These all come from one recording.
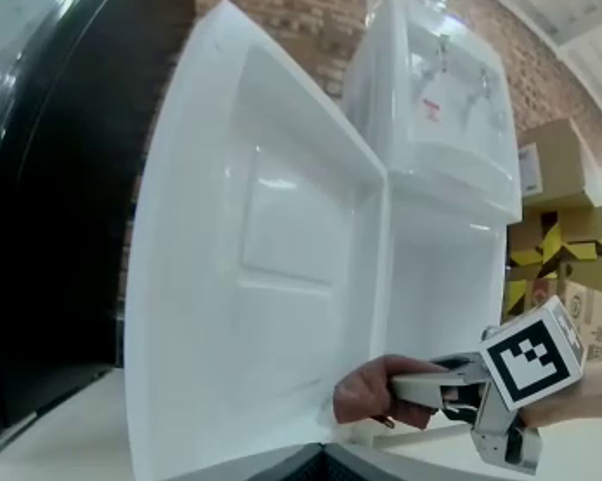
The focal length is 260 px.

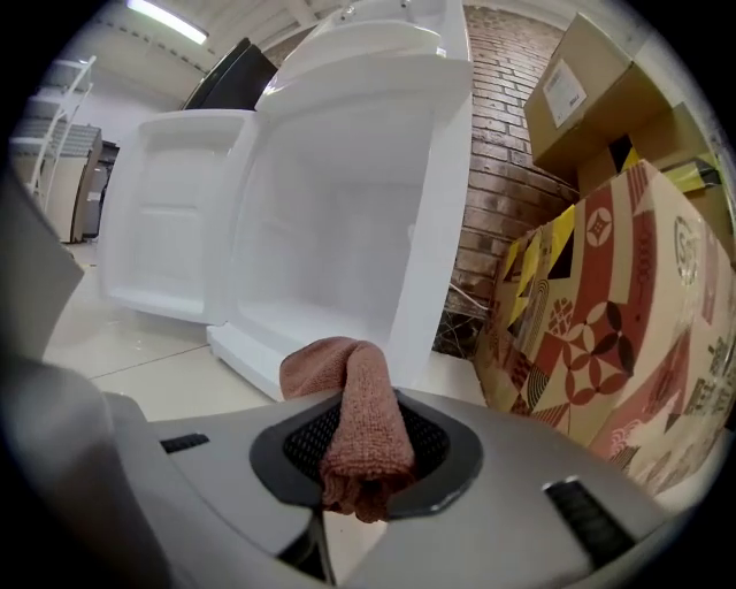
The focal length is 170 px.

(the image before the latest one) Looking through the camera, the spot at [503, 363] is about 159 millimetres away.
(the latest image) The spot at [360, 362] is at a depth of 103 millimetres.
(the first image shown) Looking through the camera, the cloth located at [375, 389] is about 258 millimetres away.
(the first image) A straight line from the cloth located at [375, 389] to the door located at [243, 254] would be 212 millimetres long.
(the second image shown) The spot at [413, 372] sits 153 millimetres from the camera.
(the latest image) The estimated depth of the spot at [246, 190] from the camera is 207 millimetres.
